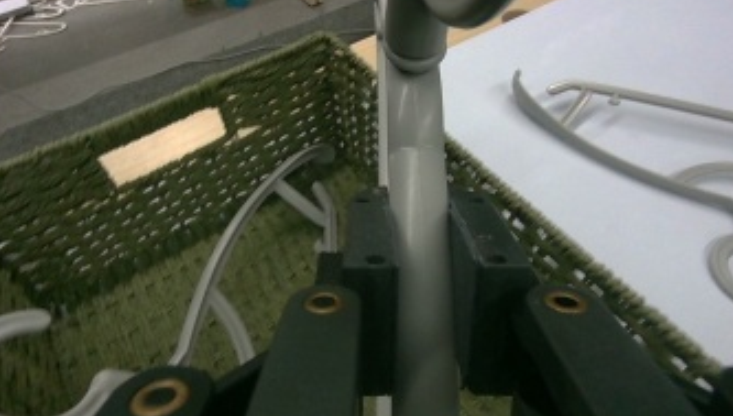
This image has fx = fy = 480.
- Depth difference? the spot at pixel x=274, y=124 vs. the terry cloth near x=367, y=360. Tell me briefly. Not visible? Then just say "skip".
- skip
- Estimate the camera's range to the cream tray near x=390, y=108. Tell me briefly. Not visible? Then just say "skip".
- skip
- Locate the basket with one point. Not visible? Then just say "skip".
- x=174, y=113
